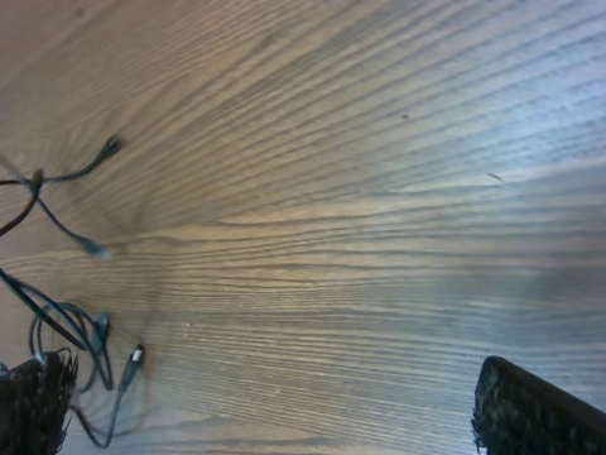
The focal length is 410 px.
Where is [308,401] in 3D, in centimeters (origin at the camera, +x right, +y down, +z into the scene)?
(0.4, 12.5, 29.5)

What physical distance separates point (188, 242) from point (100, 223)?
0.126 meters

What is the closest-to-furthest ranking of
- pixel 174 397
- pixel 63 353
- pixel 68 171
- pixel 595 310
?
pixel 595 310 → pixel 174 397 → pixel 68 171 → pixel 63 353

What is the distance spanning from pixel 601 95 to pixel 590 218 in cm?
5.6

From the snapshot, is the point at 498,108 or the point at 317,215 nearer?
the point at 498,108

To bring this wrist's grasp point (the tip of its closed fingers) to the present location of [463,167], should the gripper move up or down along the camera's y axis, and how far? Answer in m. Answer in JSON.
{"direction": "up", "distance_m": 0.067}

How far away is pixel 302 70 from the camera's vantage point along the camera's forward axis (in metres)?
0.269

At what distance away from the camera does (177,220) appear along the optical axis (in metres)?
0.344

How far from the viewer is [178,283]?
13.82 inches

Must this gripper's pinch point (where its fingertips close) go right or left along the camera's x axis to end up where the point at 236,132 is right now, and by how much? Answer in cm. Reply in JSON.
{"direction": "left", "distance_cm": 4.4}

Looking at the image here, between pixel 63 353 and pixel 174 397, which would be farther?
pixel 63 353

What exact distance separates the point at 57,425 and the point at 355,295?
0.200 m

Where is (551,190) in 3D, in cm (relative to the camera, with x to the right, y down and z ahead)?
(12.2, -1.8, 20.8)

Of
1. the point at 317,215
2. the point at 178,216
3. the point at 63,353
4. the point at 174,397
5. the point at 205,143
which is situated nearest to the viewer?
the point at 317,215

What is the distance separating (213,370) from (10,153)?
38.4cm

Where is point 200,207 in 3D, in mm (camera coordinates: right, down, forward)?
(-84, -16, 328)

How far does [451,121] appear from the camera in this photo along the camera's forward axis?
0.746 feet

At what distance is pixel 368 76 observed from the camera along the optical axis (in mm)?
248

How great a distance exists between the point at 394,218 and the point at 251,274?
118 millimetres

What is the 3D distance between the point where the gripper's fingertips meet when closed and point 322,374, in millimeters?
205

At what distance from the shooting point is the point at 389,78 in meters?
0.241

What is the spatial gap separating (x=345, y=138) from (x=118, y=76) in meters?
0.237

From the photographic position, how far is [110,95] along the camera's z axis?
1.222 feet

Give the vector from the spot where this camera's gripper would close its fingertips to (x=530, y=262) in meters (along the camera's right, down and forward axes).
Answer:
(0.122, -0.017, 0.121)

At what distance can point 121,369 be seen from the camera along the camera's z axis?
0.409 metres

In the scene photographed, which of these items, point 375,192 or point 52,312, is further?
point 52,312

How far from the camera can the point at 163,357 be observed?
1.224 feet
